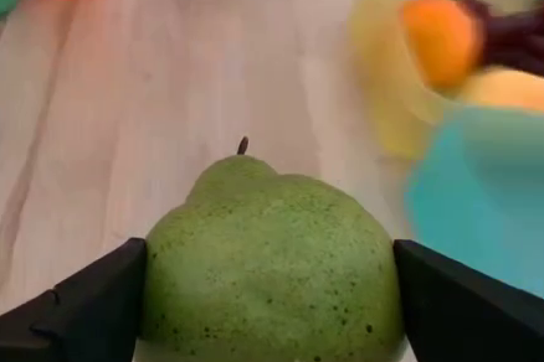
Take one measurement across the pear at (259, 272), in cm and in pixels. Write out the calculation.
Real size ≈ 5.8 cm
Edges: (147, 272), (395, 272)
Size in the image = 395 - 147 = 248 px
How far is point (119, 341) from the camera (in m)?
0.08
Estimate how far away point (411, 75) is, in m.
0.27
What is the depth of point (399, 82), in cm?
28.3
